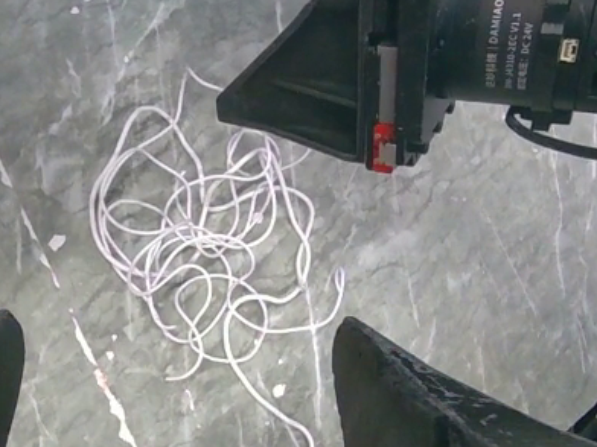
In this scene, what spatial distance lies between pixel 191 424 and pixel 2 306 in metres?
0.11

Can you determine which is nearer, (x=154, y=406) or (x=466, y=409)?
(x=466, y=409)

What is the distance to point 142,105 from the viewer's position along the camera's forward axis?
0.34 m

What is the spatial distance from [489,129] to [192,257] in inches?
9.86

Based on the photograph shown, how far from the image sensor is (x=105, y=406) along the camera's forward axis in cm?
30.1

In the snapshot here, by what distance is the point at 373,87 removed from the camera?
9.65 inches

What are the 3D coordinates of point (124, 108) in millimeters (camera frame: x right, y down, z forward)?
(-91, -60, 335)

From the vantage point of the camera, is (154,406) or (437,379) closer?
(437,379)

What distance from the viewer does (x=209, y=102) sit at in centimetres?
36.4

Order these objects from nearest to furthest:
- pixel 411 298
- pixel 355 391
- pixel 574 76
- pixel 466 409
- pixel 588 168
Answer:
pixel 466 409 → pixel 355 391 → pixel 574 76 → pixel 411 298 → pixel 588 168

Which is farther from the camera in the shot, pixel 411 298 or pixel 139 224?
pixel 411 298

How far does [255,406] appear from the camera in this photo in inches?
13.58

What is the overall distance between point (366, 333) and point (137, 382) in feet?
0.70

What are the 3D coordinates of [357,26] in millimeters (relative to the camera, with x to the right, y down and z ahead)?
(21, -74, 255)

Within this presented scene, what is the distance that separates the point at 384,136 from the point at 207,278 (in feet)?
0.45

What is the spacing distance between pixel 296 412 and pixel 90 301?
0.13m

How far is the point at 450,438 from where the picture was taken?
8.3cm

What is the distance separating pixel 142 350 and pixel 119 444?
0.152 ft

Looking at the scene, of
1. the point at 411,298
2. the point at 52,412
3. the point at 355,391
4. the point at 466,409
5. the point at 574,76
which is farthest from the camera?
the point at 411,298

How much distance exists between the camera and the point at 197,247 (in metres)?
0.34

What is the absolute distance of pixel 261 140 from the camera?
378 mm

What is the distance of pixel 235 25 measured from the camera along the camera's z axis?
383 mm

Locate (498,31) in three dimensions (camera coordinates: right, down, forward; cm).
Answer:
(6.3, -6.2, 22.6)
